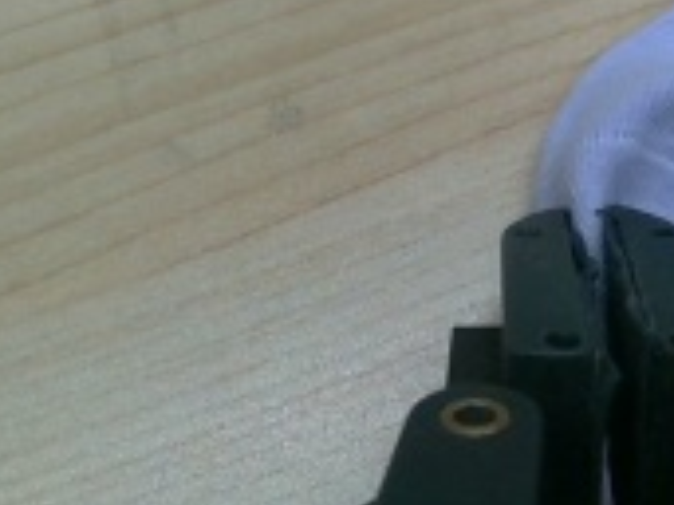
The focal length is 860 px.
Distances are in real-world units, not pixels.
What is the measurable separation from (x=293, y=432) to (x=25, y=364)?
1.38 inches

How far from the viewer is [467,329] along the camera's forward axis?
0.087 m

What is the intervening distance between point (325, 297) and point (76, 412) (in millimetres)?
33

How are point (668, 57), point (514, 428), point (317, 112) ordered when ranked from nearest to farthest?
1. point (514, 428)
2. point (668, 57)
3. point (317, 112)

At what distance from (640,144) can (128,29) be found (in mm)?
78

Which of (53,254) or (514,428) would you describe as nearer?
(514,428)

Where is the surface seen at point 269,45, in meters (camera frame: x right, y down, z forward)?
(-0.009, -0.031, 0.129)

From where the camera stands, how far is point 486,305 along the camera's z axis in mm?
112

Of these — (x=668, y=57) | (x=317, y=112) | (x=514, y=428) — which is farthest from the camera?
(x=317, y=112)

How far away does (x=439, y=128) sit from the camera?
0.122 m

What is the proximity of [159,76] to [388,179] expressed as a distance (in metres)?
0.037

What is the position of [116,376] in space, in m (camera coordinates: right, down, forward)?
(-0.027, 0.016, 0.115)

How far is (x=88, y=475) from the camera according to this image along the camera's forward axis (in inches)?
4.36

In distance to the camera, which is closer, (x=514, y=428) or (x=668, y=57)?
(x=514, y=428)

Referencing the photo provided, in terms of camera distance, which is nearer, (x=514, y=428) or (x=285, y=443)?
(x=514, y=428)

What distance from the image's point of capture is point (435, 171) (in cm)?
11.9

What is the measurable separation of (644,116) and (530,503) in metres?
0.056

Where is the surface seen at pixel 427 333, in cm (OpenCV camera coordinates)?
(1.2, 1.1, 11.1)

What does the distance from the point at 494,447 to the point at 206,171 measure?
0.069 metres

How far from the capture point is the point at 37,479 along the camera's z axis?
11.2 cm

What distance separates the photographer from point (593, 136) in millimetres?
98

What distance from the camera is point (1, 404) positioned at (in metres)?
0.115

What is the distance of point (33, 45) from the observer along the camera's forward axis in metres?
0.134
